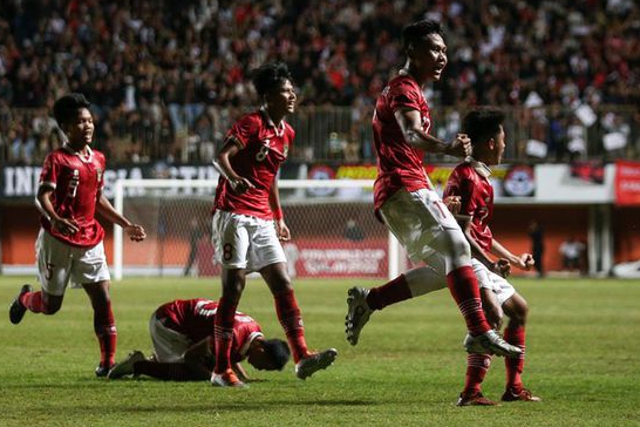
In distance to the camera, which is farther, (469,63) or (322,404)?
(469,63)

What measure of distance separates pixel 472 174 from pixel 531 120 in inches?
1201

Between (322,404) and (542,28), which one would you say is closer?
(322,404)

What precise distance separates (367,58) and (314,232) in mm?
5029

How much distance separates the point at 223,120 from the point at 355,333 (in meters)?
29.9

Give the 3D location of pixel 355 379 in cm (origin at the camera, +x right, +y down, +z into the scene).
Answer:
(30, 138, 1235)

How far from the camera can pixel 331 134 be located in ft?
133

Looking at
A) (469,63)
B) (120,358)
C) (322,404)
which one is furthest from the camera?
(469,63)

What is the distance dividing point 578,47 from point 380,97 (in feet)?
104

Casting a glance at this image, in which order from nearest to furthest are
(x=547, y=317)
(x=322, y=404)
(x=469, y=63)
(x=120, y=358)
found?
(x=322, y=404)
(x=120, y=358)
(x=547, y=317)
(x=469, y=63)

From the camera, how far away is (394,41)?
134 feet

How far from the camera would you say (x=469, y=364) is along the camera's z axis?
10098 millimetres

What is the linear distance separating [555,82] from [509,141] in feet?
6.78

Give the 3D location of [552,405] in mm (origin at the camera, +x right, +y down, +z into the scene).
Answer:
(1618, 1333, 10301)

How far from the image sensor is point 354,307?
34.1ft

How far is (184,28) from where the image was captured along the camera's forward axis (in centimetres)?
4202

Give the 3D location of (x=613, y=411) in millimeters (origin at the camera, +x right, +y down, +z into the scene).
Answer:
(1976, 1330, 9966)

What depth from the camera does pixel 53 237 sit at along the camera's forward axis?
489 inches

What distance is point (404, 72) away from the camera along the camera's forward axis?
32.6ft

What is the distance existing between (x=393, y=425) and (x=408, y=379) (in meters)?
3.31

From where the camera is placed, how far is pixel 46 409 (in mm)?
9824

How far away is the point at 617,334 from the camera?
18.8 m

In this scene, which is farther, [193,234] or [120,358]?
[193,234]
